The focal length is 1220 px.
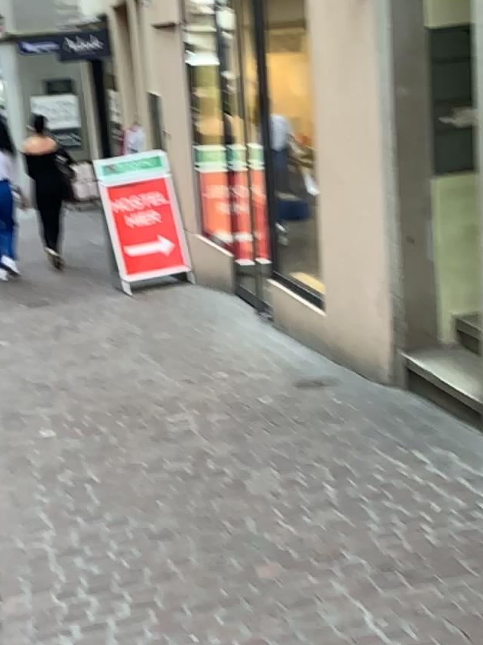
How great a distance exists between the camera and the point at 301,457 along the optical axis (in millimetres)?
4834

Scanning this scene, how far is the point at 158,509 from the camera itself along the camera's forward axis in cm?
447

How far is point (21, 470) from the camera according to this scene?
4932 mm

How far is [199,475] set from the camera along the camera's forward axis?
4.77 metres

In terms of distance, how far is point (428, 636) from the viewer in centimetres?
336

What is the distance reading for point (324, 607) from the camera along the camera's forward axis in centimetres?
361
